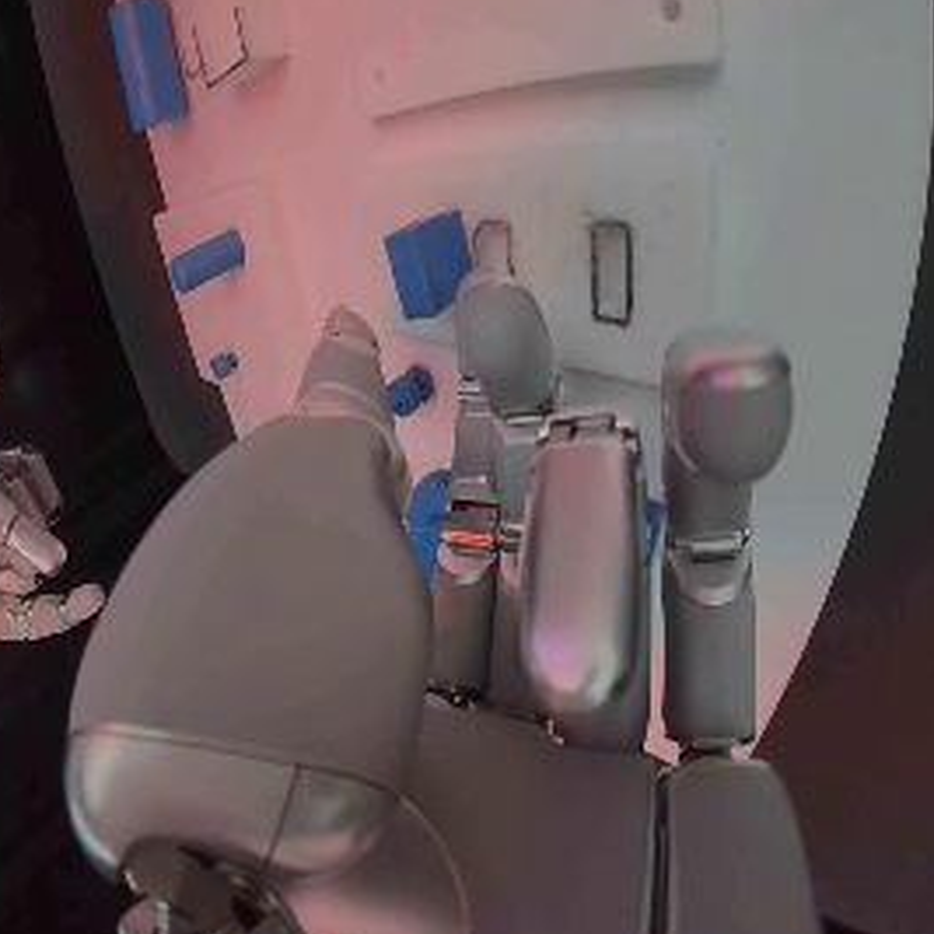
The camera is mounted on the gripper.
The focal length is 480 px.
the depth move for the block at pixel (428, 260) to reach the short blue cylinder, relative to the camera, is farther
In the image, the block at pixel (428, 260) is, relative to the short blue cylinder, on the right.
